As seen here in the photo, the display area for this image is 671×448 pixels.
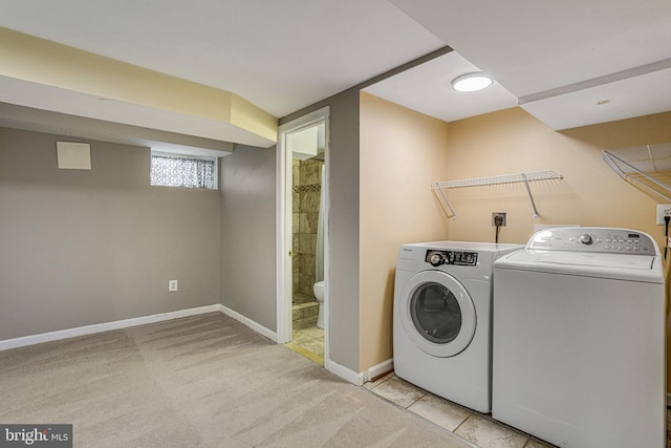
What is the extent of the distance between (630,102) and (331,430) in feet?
7.88

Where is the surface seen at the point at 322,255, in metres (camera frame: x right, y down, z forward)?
(-0.16, 0.39, 4.00)

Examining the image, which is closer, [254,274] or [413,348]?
[413,348]

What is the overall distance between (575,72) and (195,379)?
9.43 ft

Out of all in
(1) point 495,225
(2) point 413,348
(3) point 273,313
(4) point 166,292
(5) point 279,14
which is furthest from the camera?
(4) point 166,292

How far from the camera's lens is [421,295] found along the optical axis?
217 centimetres

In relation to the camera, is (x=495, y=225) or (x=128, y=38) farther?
(x=495, y=225)

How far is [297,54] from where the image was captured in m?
1.77

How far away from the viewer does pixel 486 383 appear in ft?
5.96

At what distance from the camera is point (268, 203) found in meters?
3.08

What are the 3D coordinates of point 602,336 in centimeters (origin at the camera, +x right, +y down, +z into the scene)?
(119, 50, 143)

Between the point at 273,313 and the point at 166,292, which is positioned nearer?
the point at 273,313

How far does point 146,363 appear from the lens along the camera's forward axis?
2502 mm

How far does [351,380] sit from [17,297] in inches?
119

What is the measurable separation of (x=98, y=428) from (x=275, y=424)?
94 cm

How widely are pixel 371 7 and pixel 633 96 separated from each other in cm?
144

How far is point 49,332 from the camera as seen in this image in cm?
296

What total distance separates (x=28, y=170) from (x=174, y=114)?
185 cm

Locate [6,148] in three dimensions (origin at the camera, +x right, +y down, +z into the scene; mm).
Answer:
(-2836, -651, 2768)

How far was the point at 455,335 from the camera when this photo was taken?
197cm

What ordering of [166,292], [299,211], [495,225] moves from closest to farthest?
[495,225] < [166,292] < [299,211]

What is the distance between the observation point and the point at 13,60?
1566 millimetres

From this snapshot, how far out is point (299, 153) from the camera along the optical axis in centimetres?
353
